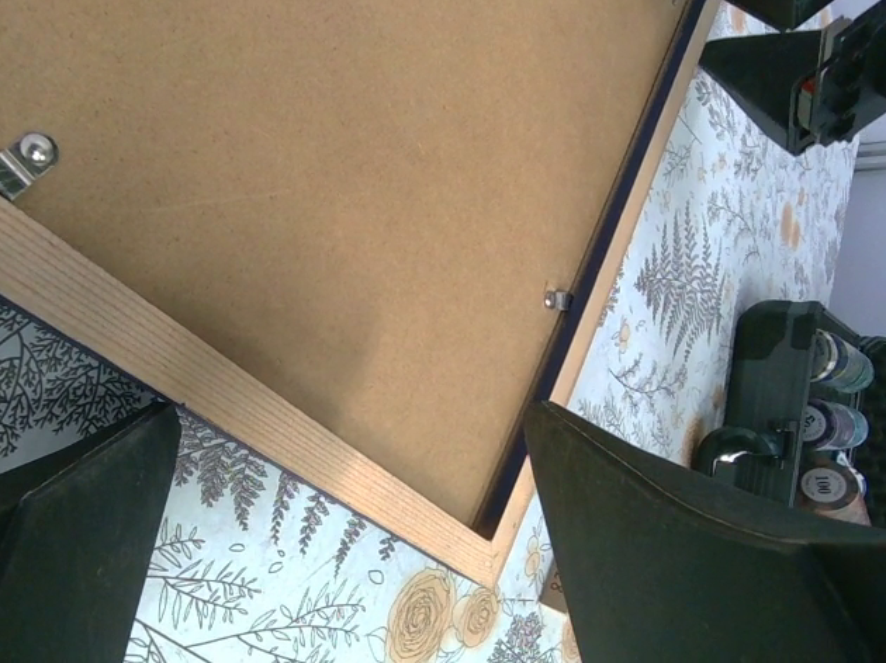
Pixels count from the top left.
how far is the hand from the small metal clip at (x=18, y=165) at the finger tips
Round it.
About 3 in from the small metal clip at (x=18, y=165).
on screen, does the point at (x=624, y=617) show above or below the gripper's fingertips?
The point at (x=624, y=617) appears below the gripper's fingertips in the camera image.
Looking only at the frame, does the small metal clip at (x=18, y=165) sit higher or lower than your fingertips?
In the frame, the small metal clip at (x=18, y=165) appears higher than the fingertips.
